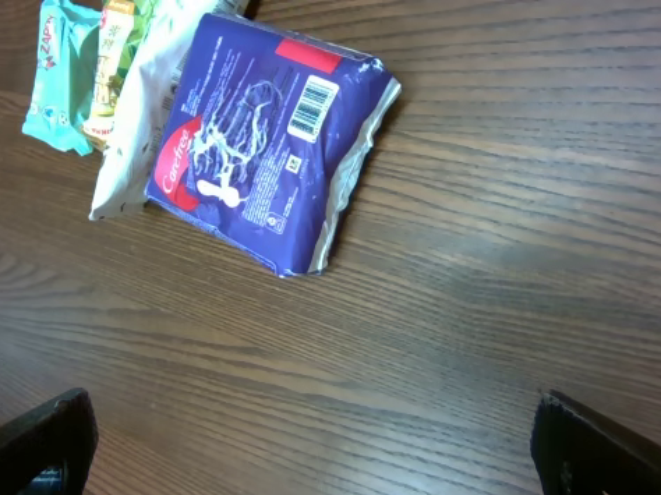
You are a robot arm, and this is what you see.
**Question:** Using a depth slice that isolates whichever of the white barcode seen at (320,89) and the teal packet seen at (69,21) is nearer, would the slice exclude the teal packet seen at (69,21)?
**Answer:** yes

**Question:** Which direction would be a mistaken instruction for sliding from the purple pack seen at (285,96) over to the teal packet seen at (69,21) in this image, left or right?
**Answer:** right

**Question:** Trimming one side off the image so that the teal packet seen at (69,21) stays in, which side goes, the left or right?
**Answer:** right

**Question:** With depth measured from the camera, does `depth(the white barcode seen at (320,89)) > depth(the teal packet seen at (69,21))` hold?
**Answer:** no

